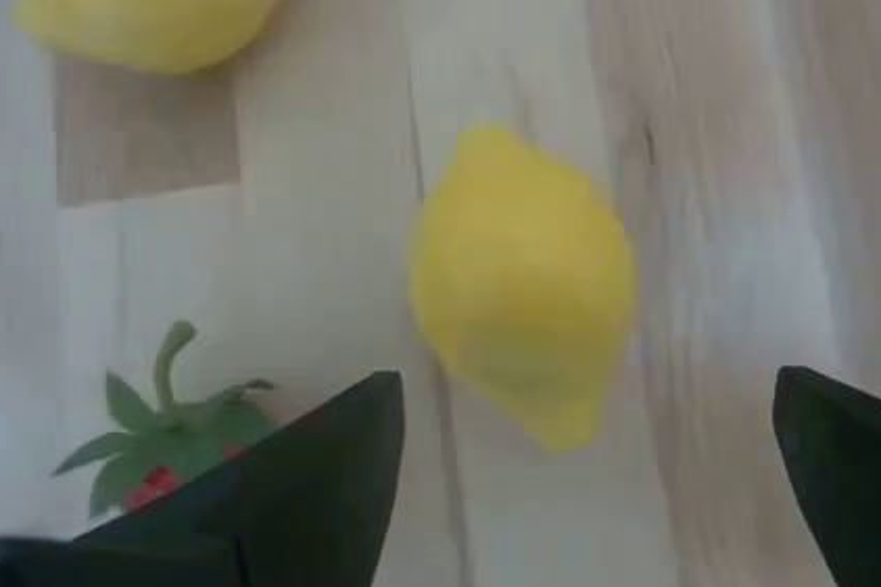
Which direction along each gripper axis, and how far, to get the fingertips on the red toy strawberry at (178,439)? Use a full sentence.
You'd move 8.9 cm to the left, 3.2 cm down and 3.5 cm forward.
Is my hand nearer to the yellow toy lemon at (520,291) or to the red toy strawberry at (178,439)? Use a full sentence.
When the yellow toy lemon at (520,291) and the red toy strawberry at (178,439) are compared by distance to the fingertips, the closer is the yellow toy lemon.
